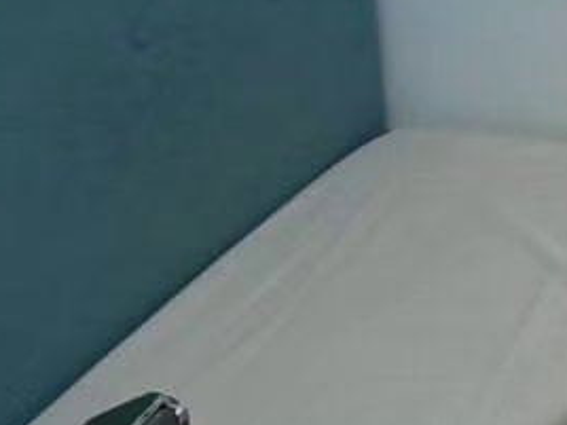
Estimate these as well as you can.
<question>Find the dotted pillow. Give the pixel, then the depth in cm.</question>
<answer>I don't see any dotted pillow in this image.</answer>
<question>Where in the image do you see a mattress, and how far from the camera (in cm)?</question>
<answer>(379, 318), 84.4 centimeters</answer>
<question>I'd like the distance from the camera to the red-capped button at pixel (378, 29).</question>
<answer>I can't answer that: there isn't a red-capped button in the photo.</answer>
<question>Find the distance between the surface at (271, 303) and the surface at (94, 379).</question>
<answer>19.1 centimeters.</answer>
